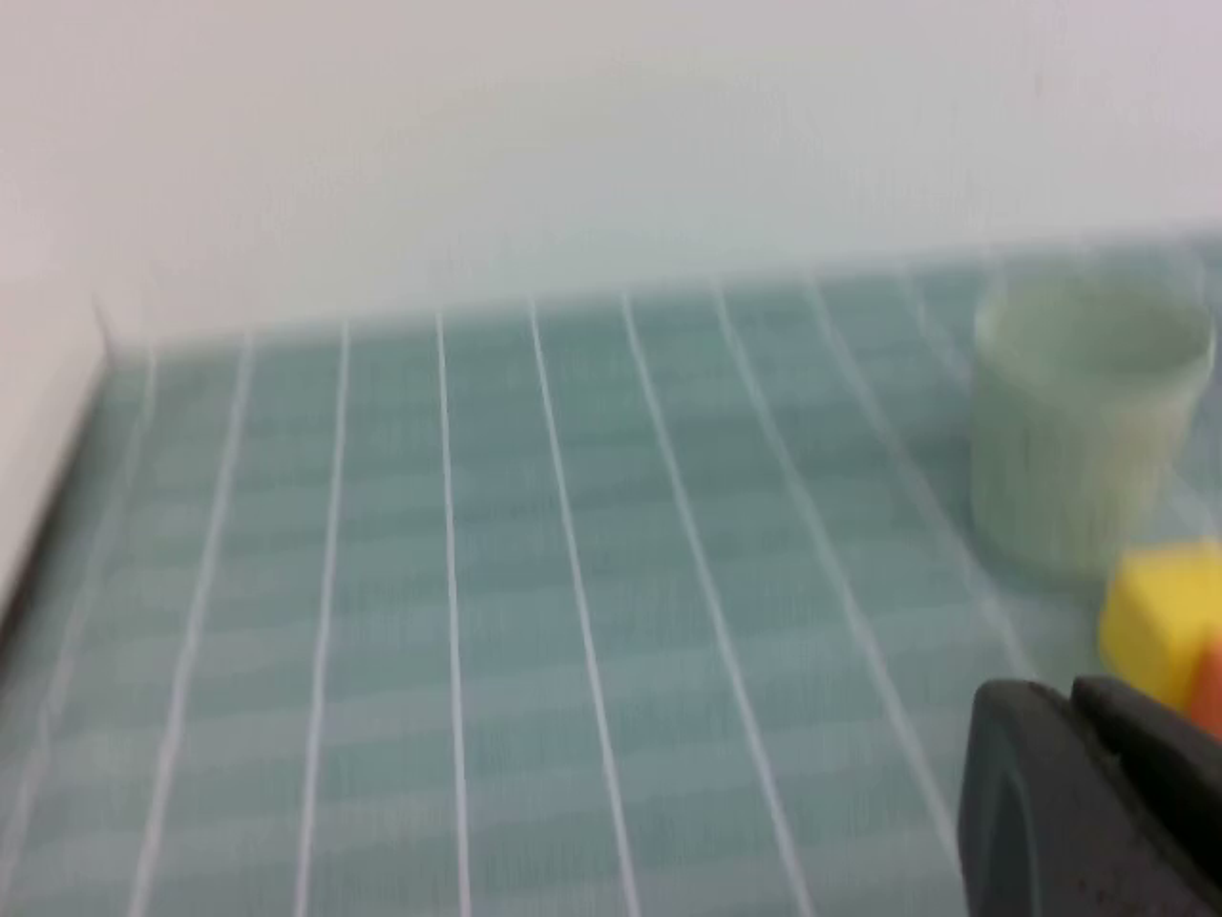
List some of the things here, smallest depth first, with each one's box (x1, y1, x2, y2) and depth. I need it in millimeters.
yellow block: [1100, 543, 1222, 711]; 377 mm
light green cup: [970, 279, 1214, 577]; 386 mm

